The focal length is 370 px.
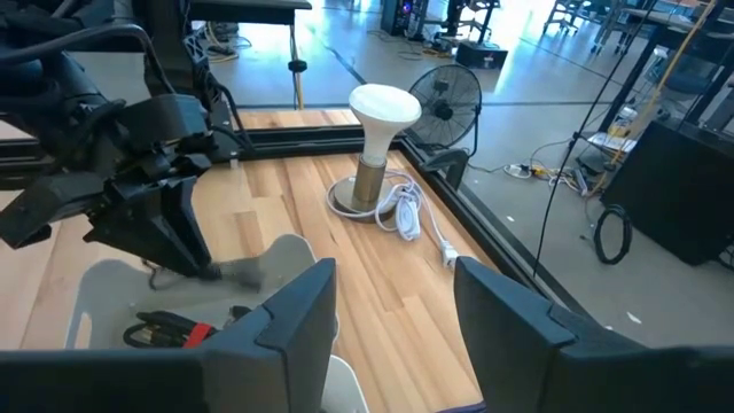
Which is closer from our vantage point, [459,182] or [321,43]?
[459,182]

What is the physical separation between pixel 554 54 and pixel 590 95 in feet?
4.601

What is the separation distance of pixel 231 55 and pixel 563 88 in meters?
3.520

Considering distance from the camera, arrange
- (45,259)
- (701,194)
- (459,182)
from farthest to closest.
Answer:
(701,194) → (459,182) → (45,259)

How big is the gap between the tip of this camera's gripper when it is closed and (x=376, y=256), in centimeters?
38.3

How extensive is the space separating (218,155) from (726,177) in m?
2.338

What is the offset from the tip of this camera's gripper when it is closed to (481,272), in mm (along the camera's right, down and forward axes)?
(19, -3, -16)

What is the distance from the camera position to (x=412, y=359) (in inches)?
14.99

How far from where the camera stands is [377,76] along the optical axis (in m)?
3.589

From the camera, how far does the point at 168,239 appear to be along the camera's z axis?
284mm

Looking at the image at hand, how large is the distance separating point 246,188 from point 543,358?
54.0 centimetres

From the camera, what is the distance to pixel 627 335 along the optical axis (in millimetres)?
1555

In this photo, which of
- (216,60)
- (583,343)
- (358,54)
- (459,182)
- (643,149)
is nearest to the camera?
(583,343)

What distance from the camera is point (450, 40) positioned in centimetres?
446.6

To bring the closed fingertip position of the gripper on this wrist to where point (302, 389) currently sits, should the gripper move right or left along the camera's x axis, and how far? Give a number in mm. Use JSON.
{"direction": "left", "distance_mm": 22}

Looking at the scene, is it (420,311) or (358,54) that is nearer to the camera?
(420,311)

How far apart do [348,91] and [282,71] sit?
2.010 ft

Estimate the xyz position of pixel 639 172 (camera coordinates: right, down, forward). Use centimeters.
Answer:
(158.2, -20.6, 212.1)

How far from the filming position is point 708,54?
7.305ft

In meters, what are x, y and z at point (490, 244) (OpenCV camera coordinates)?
(0.176, 0.051, 0.521)

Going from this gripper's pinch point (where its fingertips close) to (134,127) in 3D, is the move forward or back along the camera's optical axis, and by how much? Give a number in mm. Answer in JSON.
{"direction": "forward", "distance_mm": 165}

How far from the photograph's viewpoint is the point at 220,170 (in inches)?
23.12

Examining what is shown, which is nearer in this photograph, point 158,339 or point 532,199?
point 158,339

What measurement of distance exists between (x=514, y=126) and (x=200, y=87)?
302.9 centimetres

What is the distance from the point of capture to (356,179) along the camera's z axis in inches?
21.57

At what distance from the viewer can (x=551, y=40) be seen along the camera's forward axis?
5.338m

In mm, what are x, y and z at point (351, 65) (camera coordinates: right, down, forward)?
(-128, -1426, 3721)
